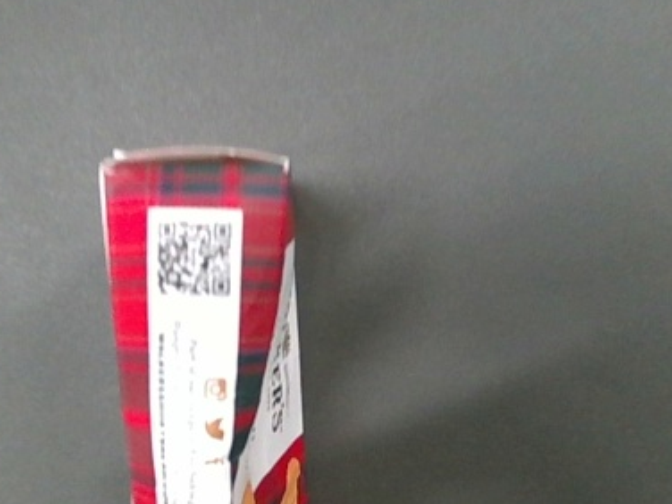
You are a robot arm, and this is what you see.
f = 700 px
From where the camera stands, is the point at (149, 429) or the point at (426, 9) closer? The point at (149, 429).
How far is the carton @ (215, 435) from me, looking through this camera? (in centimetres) 11.9 cm.
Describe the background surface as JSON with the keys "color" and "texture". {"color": "dark gray", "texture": "plain and smooth"}
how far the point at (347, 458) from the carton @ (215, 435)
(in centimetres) 13.5 cm.
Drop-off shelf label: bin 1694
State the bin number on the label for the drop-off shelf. Bin 1694
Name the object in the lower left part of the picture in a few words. A red tartan-patterned box
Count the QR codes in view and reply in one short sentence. There is one QR code.
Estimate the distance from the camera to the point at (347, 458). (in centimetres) 24.5 cm.
